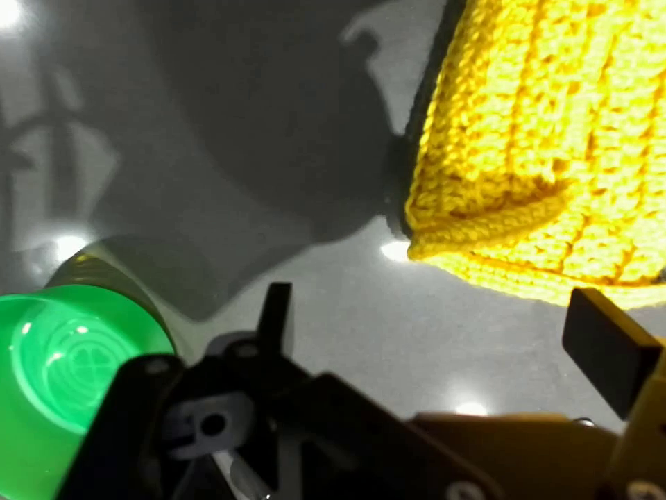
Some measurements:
<question>From this vantage point, how far off is the yellow cloth at 588,139 (cm)? Format: JSON</question>
<answer>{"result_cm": 19.1}</answer>
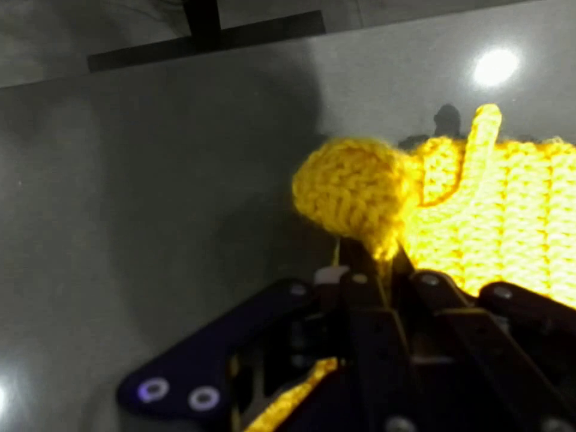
<question>From this vantage point, how far off is the cloth at 544,222 (cm)? Format: JSON</question>
<answer>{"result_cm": 22.7}</answer>
